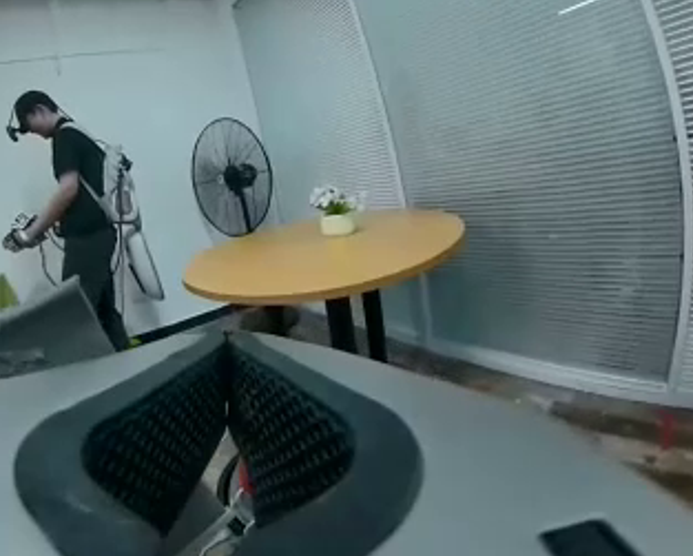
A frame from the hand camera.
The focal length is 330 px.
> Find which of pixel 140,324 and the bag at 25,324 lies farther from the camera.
Pixel 140,324
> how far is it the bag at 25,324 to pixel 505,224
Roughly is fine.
1439 millimetres
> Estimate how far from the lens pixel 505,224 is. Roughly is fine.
1324 millimetres
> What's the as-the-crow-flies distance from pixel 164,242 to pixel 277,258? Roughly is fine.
1388 millimetres
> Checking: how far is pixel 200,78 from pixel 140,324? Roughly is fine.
1859 millimetres
